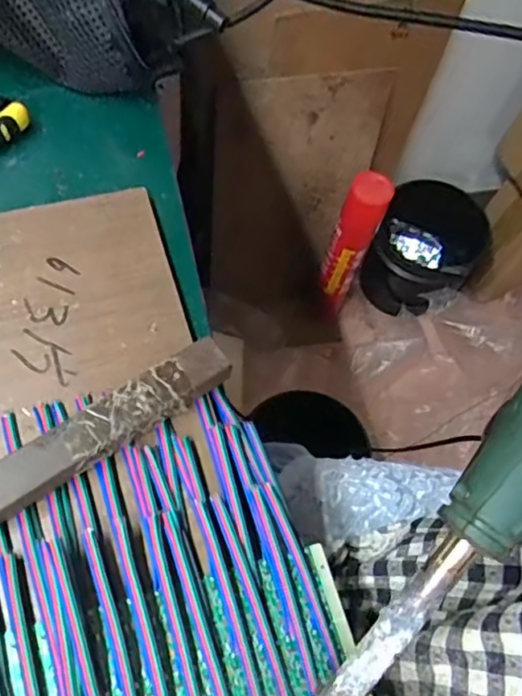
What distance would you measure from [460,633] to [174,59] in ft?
1.139

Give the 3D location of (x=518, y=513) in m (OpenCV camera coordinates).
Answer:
(0.084, 0.058, 0.204)

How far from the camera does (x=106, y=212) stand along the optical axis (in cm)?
33.2

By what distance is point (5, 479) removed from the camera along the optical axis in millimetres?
238

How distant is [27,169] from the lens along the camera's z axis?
34.9 centimetres

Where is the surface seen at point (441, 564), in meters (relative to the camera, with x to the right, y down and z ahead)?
(0.062, 0.079, 0.212)

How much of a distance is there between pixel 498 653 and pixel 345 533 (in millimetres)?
167

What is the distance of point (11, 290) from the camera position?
0.987 ft

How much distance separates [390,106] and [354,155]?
0.094m

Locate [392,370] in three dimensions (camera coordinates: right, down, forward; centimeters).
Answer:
(23.7, 5.6, 116.7)

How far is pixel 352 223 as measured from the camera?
95.1 cm

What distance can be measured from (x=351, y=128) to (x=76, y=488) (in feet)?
2.702

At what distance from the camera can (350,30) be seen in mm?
830

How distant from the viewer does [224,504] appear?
0.259 meters

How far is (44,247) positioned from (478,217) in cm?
98.4

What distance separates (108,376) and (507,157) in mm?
997

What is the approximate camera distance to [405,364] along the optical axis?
1183 mm

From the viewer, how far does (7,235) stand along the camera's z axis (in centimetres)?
31.5
